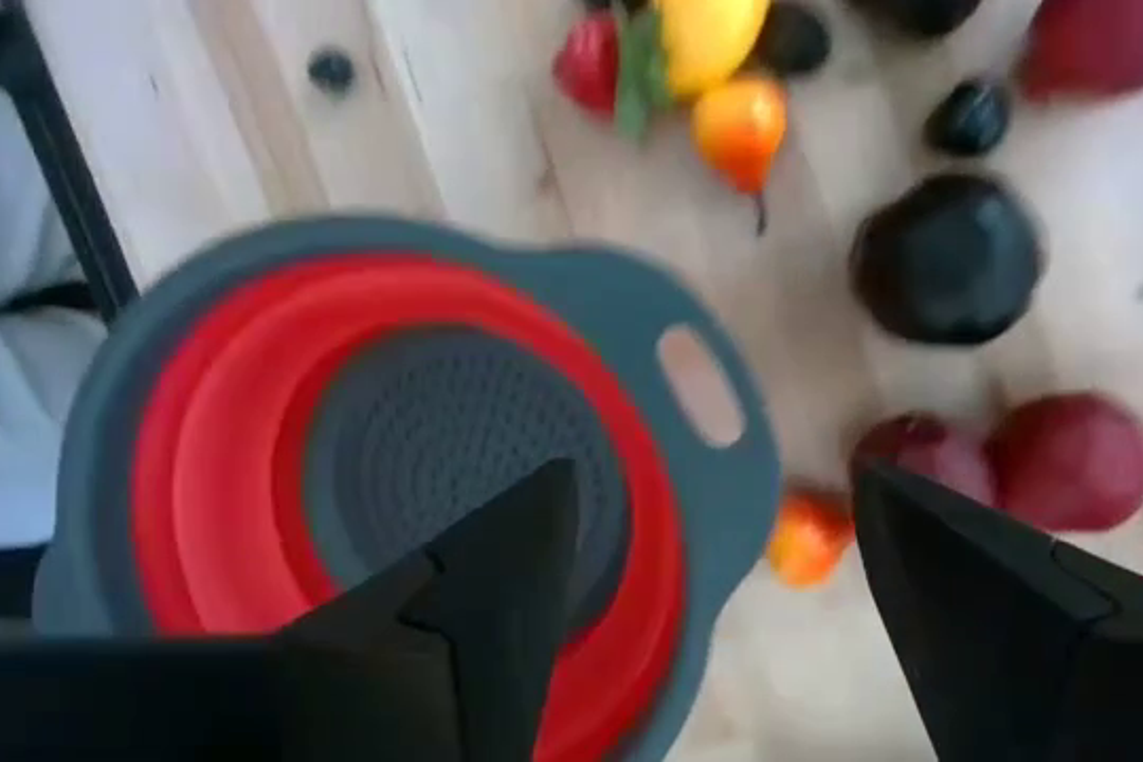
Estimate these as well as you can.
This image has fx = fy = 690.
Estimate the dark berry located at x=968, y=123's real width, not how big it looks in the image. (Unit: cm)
about 2.3 cm
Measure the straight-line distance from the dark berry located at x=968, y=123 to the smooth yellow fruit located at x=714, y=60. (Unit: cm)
about 8.2 cm
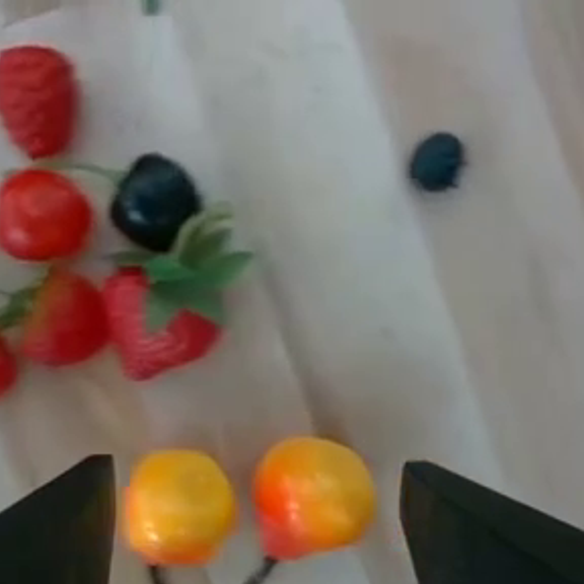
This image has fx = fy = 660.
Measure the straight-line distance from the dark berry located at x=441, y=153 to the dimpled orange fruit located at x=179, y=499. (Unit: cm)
about 11.3 cm
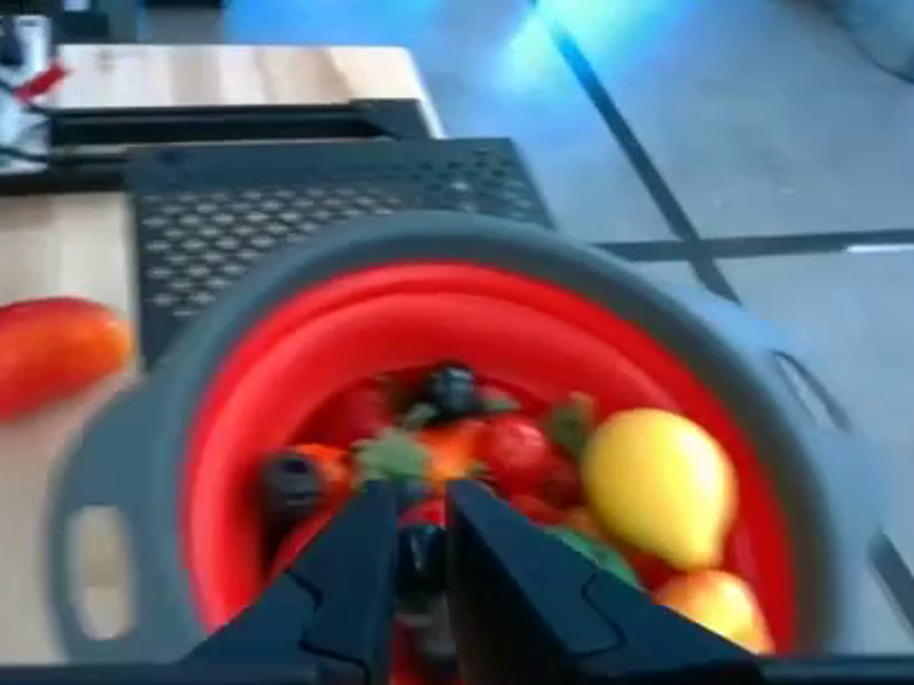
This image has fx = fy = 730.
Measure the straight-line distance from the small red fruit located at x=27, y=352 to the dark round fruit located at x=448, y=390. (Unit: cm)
about 25.8 cm
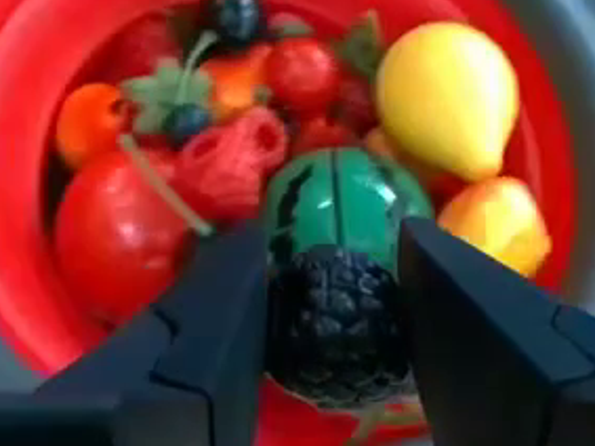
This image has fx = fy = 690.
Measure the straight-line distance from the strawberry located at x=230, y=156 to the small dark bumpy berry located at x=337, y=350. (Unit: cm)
about 9.9 cm
